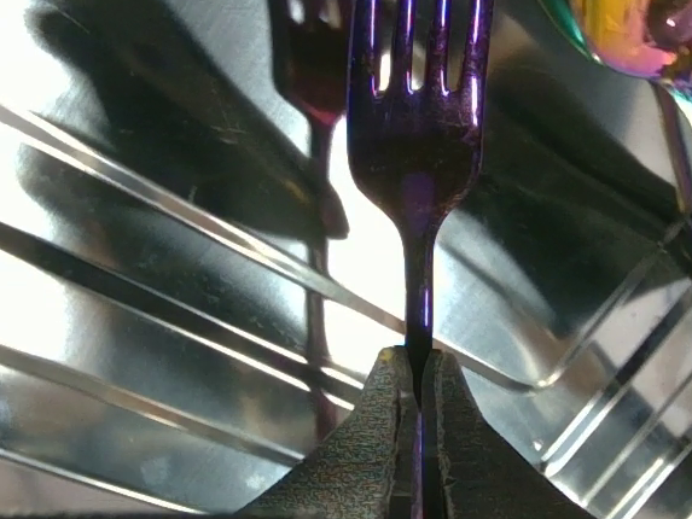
Q1. What depth would a depth sensor at the camera report for the point at <603, 279>? Reply in plain English.
A1. About 19.9 cm from the camera.

Q2. Find the depth of the point at <281, 332>. Reply in plain English.
A2. About 18.0 cm.

Q3. What's the distance between the point at <179, 507> and the point at <23, 269>? Reply in plain English.
A3. Just about 7.1 cm.

Q4. Is the point at <143, 165> more than 27 cm from where the picture was taken? Yes or no?
A4. No.

Q5. I need to know which of the point at <622, 518> and the point at <23, 269> is farther from the camera. Reply in plain English.
A5. The point at <622, 518> is farther.

Q6. From this vantage point, how far off is the point at <60, 412>? Reply in plain English.
A6. It's about 17.4 cm away.

Q7. What is the distance between the camera and the point at <179, 507>? Reply in plain English.
A7. It's roughly 19.3 cm from the lens.

Q8. Distance from the point at <143, 165> to the point at <281, 332>? Reply in plain English.
A8. It comes to 4.9 cm.

